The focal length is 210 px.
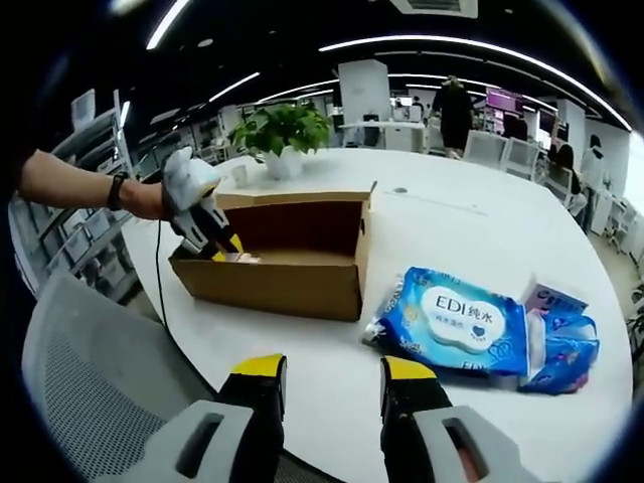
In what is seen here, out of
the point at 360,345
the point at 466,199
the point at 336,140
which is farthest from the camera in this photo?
the point at 336,140

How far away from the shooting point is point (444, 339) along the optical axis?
0.588 feet

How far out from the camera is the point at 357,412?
0.17m

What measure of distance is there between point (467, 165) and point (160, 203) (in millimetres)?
1086

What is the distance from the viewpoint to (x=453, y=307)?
205 mm

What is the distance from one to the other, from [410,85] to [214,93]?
5252 millimetres

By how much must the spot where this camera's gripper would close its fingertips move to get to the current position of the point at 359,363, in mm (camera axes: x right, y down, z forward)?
(19, 58, 80)

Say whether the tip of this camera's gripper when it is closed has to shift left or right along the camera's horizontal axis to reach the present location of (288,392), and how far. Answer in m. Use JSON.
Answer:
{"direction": "left", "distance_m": 0.057}

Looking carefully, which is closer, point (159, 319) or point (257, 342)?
point (257, 342)

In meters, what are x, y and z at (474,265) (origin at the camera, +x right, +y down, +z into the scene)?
(0.236, 0.012, 0.296)

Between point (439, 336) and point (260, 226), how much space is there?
342mm

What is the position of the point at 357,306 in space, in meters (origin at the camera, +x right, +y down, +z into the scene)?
(0.029, 0.054, 0.234)

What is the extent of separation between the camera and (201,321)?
0.27m

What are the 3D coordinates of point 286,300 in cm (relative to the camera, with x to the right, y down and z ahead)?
(-5.5, 5.1, 25.2)

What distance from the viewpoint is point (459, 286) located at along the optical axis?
227mm

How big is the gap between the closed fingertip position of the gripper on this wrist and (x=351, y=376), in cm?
9.8

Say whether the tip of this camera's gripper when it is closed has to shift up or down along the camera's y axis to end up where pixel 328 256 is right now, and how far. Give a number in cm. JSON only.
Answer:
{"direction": "up", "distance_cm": 5.9}

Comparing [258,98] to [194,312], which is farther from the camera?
[258,98]

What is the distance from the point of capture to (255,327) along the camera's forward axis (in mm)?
261

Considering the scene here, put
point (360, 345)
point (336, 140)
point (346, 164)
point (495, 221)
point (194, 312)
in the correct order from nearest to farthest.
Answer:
point (360, 345)
point (194, 312)
point (495, 221)
point (346, 164)
point (336, 140)

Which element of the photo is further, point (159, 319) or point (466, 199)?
point (466, 199)

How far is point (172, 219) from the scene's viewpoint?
229 millimetres

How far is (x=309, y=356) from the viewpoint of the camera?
222mm

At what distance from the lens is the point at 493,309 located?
7.59 inches

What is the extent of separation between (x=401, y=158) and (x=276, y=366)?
99.3 centimetres

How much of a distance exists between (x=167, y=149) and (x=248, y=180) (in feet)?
18.95

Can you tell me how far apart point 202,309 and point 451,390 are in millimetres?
360
